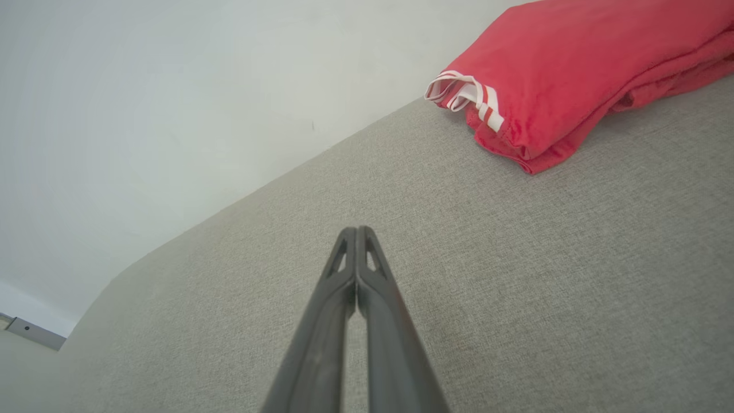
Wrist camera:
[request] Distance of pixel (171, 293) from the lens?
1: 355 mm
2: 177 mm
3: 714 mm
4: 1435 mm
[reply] 1
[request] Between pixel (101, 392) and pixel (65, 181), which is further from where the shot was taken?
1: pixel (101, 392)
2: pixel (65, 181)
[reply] 2
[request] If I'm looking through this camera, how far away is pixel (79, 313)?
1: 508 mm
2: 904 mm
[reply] 2
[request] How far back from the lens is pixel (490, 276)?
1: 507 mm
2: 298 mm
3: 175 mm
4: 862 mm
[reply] 3
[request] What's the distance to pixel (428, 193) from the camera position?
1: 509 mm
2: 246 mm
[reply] 2
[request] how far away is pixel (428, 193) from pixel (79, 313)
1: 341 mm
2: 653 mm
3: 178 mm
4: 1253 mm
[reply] 4
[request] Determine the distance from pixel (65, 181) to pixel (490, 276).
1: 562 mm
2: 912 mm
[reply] 2
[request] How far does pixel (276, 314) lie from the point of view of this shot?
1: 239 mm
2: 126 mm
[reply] 1
